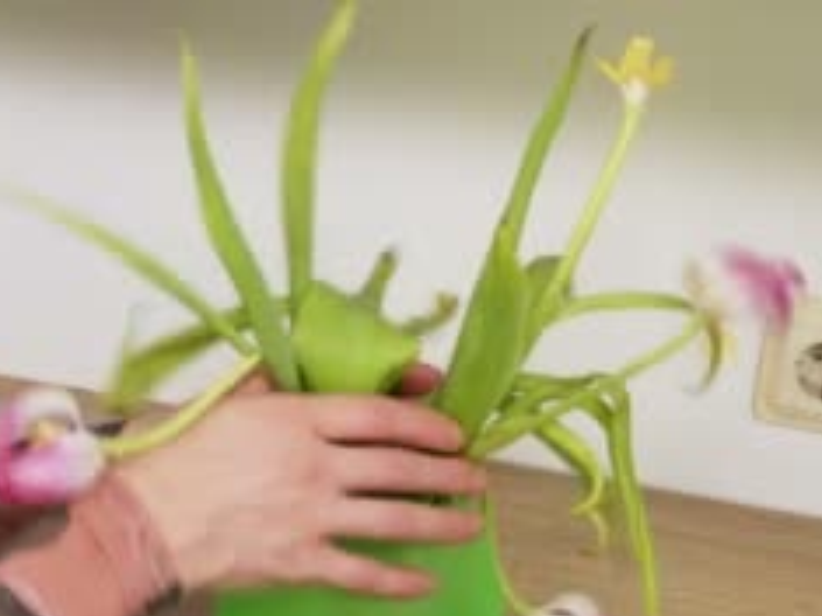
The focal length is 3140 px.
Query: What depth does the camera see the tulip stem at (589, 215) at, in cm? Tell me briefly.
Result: 163 centimeters, roughly.
